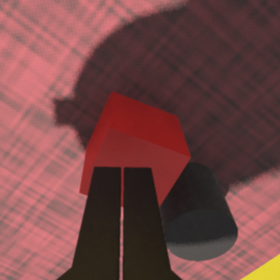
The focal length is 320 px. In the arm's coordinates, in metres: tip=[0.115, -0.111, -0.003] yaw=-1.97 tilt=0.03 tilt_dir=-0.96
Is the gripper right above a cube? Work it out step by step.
Cube: at (137, 143)
Spot straight below the gripper: (121, 154)
Error right in the picture ≈ 0.005 m
Error up in the picture ≈ 0.005 m
Picture right, in the arm's axes = (cos(yaw), sin(yaw)) = (cos(-1.97), sin(-1.97)) = (-0.389, -0.921)
Picture up, in the arm's axes = (-sin(yaw), cos(yaw)) = (0.921, -0.389)
Move = error right × picture right + error up × picture up = 0.005 × (-0.389, -0.921) + 0.005 × (0.921, -0.389) = (0.003, -0.007) m
Goal = tip + move = (0.115, -0.111) + (0.003, -0.007) = (0.118, -0.118) m
Length of the move = √(0.003² + (-0.007)²) = 0.008 m
Lined up (within 0.02 m)? 0.008 < 0.02, so yes
